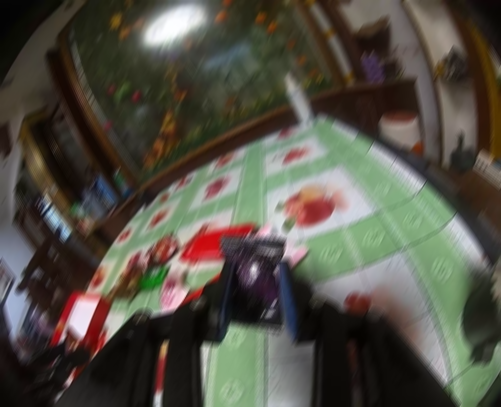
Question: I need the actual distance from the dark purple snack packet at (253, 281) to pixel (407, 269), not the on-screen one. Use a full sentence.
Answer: From the dark purple snack packet at (253, 281) to pixel (407, 269) it is 135 mm.

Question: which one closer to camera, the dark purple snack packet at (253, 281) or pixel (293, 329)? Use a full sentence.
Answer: Of the dark purple snack packet at (253, 281) and pixel (293, 329), the one in front from the camera's view is pixel (293, 329).

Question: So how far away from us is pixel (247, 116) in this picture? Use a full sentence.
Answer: The image puts pixel (247, 116) at a depth of 1204 mm.

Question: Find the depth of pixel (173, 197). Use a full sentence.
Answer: Pixel (173, 197) lies at roughly 587 mm from the camera.

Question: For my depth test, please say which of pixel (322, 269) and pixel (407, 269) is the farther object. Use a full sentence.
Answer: From the camera's viewpoint, the farther of pixel (322, 269) and pixel (407, 269) is pixel (322, 269).

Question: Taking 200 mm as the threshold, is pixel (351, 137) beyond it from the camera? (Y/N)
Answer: Y

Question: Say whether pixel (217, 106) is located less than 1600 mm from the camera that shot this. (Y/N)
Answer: Y

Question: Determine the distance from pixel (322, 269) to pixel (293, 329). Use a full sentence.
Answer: Between pixel (322, 269) and pixel (293, 329), the distance is 120 mm.

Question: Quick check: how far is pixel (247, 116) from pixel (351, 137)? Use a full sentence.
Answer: The 3D distance between pixel (247, 116) and pixel (351, 137) comes to 1041 mm.

